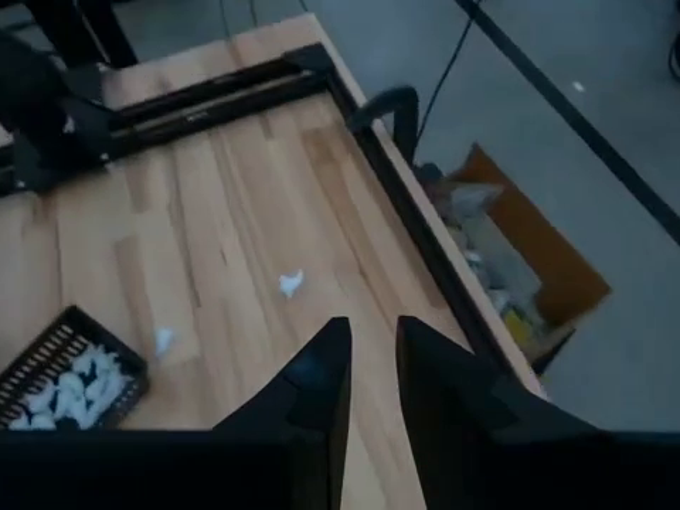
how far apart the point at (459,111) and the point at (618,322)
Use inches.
Best guess: 36 inches.
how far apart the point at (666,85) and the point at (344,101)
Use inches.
Best guess: 69 inches.
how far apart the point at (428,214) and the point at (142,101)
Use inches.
Best guess: 17 inches.
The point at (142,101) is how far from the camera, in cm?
The camera is 63 centimeters from the point at (142,101).
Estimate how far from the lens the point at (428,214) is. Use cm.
I'd estimate 52 centimeters.
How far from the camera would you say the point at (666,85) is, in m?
I'd say 1.78 meters.
